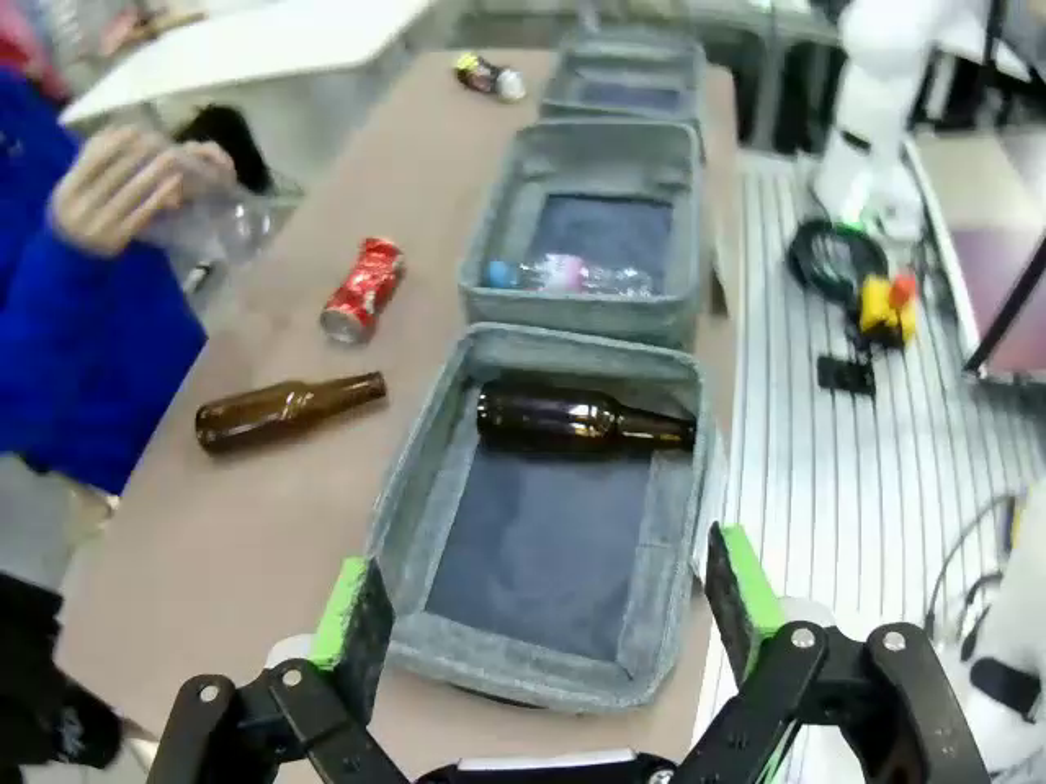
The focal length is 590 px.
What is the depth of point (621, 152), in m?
0.681
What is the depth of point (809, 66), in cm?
194.8
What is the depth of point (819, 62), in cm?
191.7
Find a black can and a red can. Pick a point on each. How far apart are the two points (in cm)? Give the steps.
Black can: at (489, 75), depth ≈ 86.6 cm
Red can: at (362, 291), depth ≈ 61.2 cm
Gap in the image plane ≈ 42.9 cm
Depth gap = 86.6 − 61.2 = 25.4 cm
Distance = √(gap in the image plane² + depth gap²) = √(42.9² + 25.4²) = 49.9 cm
